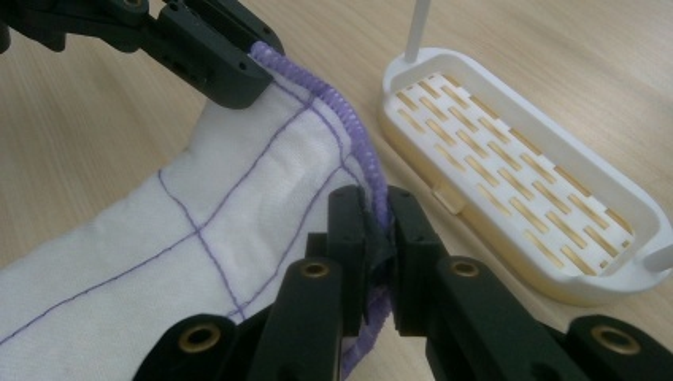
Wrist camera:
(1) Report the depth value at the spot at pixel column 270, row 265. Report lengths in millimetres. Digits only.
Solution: 139
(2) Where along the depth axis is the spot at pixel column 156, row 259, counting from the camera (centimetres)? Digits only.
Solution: 17
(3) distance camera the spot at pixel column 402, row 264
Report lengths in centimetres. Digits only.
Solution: 7
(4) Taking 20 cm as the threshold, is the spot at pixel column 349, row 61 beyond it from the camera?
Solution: Yes
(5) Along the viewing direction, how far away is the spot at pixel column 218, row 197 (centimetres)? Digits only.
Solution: 16
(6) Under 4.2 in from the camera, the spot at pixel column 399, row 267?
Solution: Yes
